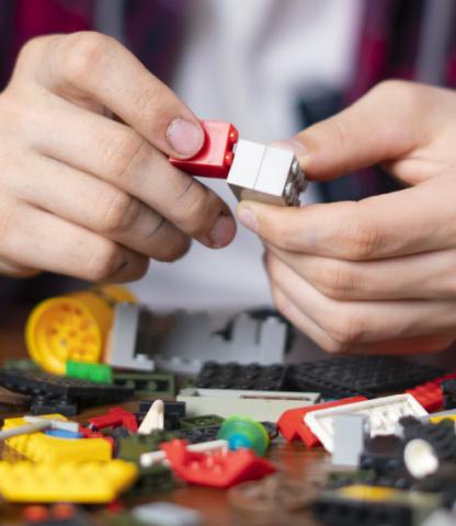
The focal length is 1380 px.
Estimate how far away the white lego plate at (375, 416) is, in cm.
43.5
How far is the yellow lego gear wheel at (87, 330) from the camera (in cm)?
55.3
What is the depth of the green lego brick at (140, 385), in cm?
50.6
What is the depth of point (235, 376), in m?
0.501
